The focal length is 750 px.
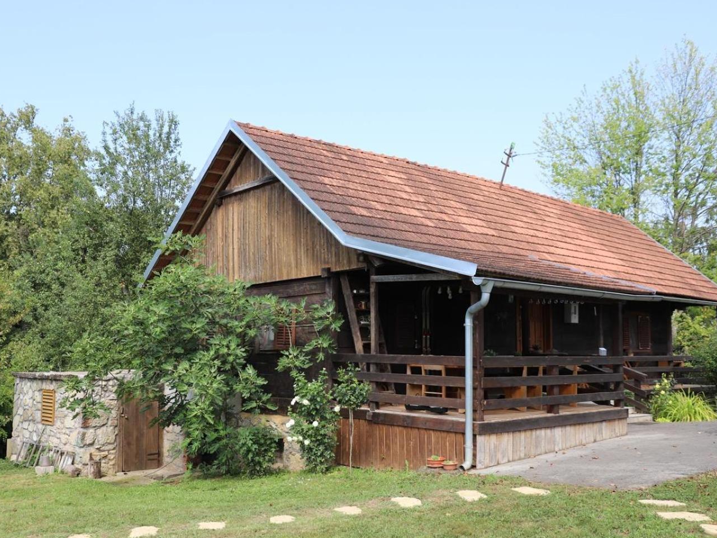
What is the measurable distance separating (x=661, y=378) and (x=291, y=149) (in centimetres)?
1060

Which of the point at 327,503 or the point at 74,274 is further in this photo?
the point at 74,274

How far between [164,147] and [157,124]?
77 centimetres

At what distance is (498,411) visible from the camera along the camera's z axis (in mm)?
12180

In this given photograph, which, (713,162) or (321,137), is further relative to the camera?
(713,162)

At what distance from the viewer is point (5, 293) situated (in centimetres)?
1773

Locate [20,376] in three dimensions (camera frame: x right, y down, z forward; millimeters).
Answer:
(-7962, 2537, 17429)

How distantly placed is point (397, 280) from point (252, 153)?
16.0 feet

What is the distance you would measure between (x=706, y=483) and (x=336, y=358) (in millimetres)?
5728

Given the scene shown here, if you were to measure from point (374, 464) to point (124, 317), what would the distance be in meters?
4.74

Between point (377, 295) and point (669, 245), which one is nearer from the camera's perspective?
point (377, 295)

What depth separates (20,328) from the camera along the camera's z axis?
88.5ft

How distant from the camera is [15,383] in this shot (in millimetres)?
18009

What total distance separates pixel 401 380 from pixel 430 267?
1875mm

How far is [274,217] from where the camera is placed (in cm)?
1388

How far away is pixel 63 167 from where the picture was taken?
3578 cm

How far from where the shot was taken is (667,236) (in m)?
30.7

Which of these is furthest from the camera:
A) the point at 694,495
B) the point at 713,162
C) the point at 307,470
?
the point at 713,162

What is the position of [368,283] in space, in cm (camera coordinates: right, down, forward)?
(17, 26, 1305)

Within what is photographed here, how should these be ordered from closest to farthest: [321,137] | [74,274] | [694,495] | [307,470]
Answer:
[694,495] → [307,470] → [321,137] → [74,274]

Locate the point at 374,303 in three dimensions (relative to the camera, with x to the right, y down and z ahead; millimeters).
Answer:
(250, 544, 11673)

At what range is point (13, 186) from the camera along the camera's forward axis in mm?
35298

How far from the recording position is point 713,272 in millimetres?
29325
